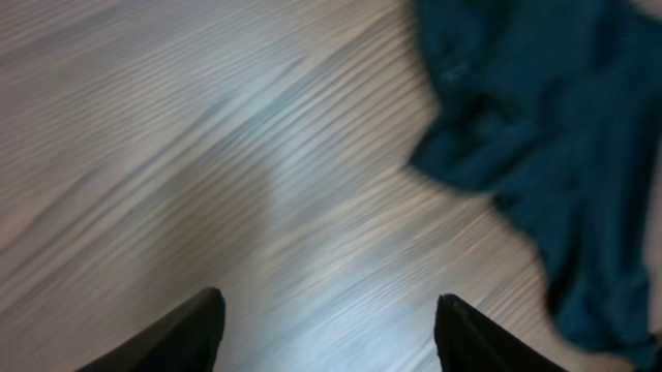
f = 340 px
forward distance from the gripper tips along the gripper's pointing direction to the dark fabric near (541, 138) (mm): 254
L/R offset from the gripper to the dark fabric near (541, 138) (mm): right 211
